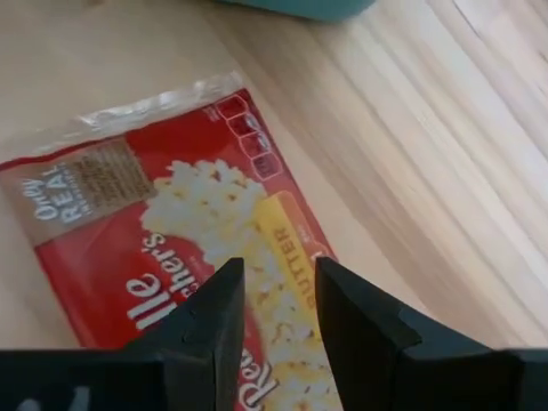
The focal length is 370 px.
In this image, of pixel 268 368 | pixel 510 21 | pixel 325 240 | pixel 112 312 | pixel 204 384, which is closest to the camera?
pixel 204 384

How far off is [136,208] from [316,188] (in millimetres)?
86

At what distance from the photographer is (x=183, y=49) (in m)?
0.170

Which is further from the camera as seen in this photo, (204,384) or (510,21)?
(510,21)

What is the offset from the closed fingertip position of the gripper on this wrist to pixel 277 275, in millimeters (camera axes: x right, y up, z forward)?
(-2, -9, 39)

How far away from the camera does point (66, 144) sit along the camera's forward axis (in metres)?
0.127

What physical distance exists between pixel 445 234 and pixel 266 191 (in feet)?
0.359

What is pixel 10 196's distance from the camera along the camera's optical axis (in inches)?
4.46

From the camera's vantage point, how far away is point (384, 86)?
0.698 feet

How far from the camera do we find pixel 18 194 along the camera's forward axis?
0.375 ft

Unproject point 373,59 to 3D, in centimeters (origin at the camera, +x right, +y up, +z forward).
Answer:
(5.7, 8.3, 21.5)

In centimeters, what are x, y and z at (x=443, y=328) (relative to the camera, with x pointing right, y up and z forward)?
(3.0, -2.2, 6.7)

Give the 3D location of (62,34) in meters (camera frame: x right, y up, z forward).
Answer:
(-0.090, 0.072, 0.150)

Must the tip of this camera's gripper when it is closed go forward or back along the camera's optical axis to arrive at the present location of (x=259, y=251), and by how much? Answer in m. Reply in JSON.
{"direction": "forward", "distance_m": 0.037}

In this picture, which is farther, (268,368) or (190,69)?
(190,69)

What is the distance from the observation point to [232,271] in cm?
9.4

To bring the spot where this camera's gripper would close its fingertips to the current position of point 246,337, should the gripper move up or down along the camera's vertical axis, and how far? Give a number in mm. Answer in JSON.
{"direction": "down", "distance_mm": 30}

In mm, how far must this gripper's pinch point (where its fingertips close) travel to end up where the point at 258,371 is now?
51

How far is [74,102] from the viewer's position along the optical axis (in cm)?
14.5

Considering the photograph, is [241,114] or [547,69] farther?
[547,69]

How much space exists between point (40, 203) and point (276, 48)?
0.442ft

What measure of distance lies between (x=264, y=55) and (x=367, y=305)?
14.9cm

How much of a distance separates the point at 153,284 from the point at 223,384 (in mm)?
68

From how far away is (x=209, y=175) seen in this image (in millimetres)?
144

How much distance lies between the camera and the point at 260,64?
184 mm

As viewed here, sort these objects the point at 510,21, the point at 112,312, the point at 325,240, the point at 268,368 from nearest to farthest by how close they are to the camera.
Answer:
the point at 112,312 < the point at 268,368 < the point at 325,240 < the point at 510,21

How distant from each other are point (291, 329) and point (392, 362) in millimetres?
89
